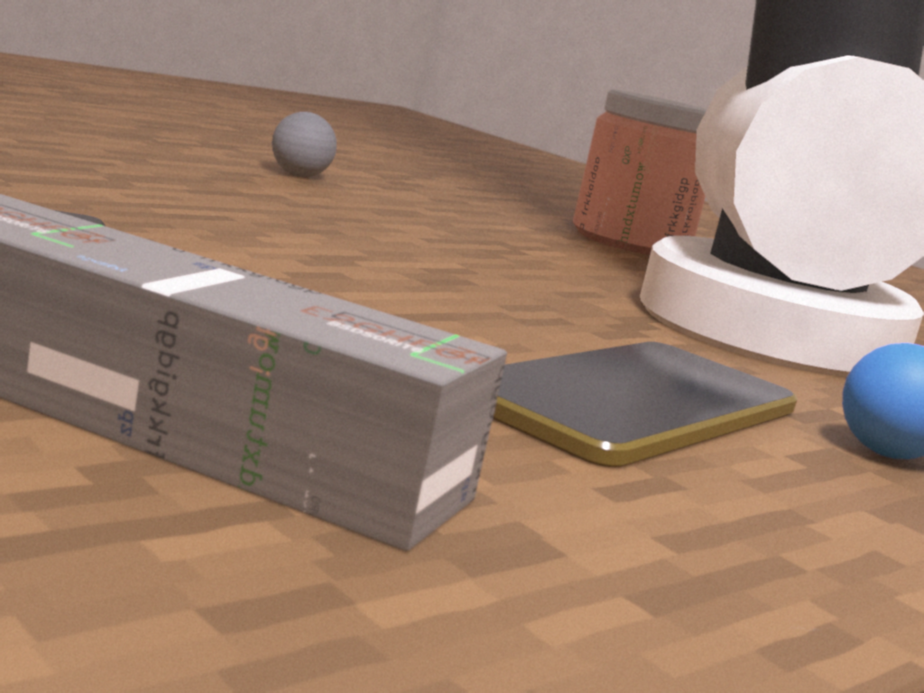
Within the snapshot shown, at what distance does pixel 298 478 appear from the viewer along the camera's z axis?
0.299m

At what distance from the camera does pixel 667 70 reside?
12.107 feet

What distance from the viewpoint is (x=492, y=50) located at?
4.105 metres

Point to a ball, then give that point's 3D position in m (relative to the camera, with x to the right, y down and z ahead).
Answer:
(304,144), at (-0.102, -0.130, 0.783)

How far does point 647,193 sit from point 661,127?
42 millimetres

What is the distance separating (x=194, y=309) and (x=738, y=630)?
0.154 meters

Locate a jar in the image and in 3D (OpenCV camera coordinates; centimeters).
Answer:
[641, 173], at (11.5, -11.1, 77.5)

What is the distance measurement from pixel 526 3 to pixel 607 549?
3.873 meters

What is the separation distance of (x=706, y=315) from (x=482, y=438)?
0.912 feet

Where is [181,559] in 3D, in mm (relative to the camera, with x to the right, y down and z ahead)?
(-61, 47, 265)

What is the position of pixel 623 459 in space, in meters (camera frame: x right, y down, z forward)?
(0.051, 0.036, 0.380)

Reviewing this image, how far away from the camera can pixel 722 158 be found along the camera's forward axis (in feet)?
1.910

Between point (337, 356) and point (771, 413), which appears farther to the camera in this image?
point (771, 413)

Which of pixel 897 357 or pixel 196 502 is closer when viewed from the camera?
pixel 196 502

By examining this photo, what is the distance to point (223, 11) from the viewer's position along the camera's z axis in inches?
139.85

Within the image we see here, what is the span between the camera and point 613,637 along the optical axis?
0.272 m

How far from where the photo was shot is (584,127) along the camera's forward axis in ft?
12.780

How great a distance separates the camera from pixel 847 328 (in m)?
0.557

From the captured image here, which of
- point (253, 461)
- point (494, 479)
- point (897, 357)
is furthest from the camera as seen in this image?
point (897, 357)
